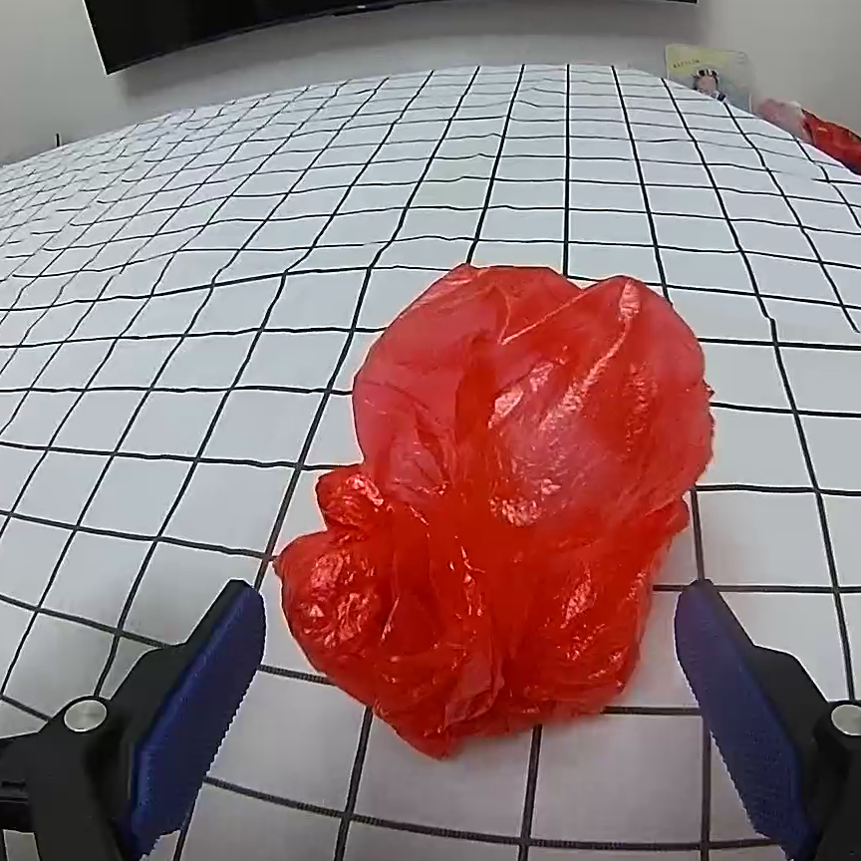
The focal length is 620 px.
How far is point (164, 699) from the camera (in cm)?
7.4
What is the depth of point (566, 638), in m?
0.130
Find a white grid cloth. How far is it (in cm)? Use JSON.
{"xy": [147, 313], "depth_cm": 30.5}
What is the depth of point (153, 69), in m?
1.212
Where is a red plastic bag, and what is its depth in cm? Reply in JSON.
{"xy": [529, 417], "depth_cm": 11.0}
